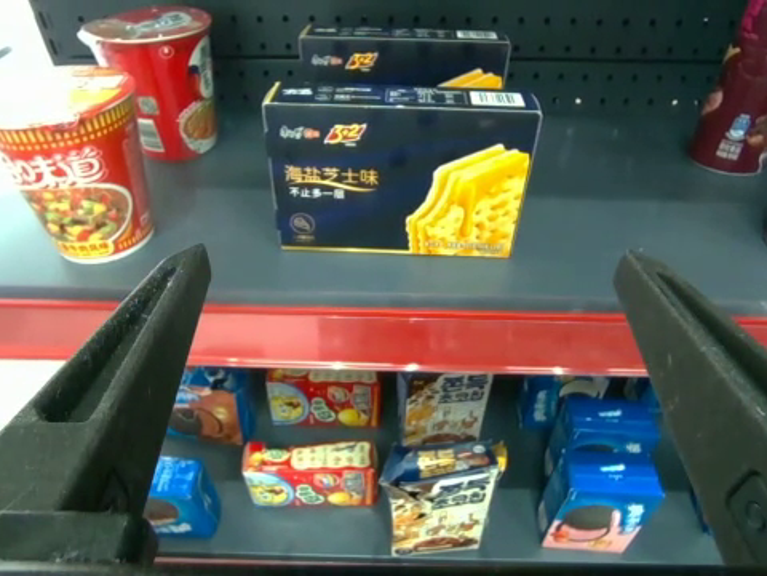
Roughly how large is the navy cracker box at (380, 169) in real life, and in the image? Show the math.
Actual size ~ 15.1 cm
Edges: (271, 165), (528, 175)
Size in the image = sqrt((528 - 271)**2 + (175 - 165)**2) = 257 px
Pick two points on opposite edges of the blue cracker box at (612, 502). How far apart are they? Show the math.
Actual size ~ 11.6 cm
Edges: (542, 499), (659, 504)
Size in the image = sqrt((659 - 542)**2 + (504 - 499)**2) = 117 px
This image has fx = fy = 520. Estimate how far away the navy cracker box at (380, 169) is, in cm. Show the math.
Distance = focal length * actual size / size in the image = 520 * 15.1 / 257 = 30.6 cm
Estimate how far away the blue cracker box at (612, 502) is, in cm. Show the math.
Distance = focal length * actual size / size in the image = 520 * 11.6 / 117 = 51.6 cm
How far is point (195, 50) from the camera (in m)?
0.399
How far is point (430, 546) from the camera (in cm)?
57.1
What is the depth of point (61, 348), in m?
0.329
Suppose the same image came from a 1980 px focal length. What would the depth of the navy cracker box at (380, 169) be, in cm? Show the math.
Distance = focal length * actual size / size in the image = 1980 * 15.1 / 257 = 116.3 cm
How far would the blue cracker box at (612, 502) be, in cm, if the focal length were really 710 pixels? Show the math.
Distance = focal length * actual size / size in the image = 710 * 11.6 / 117 = 70.4 cm
